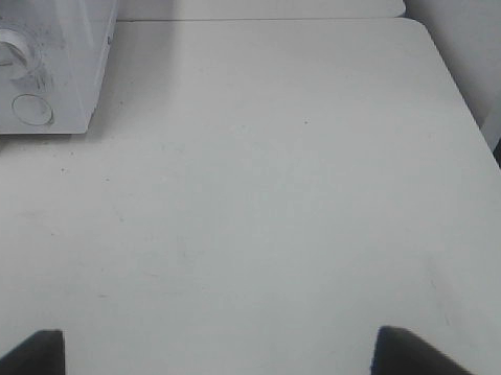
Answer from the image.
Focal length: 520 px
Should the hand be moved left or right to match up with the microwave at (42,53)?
I'm going with left.
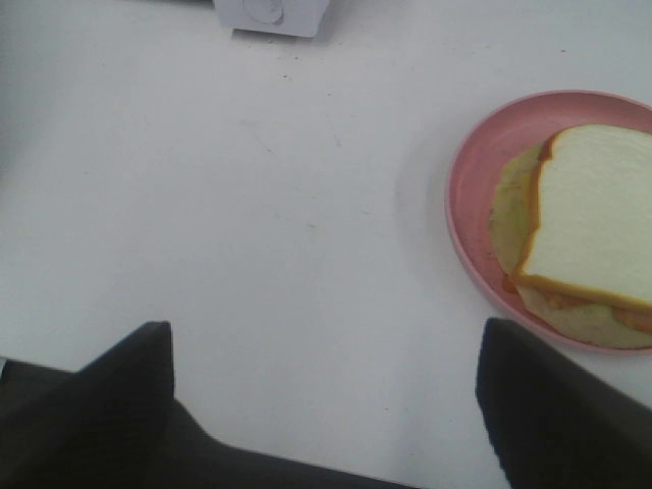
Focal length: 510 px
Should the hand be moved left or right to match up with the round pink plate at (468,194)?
I'm going with right.
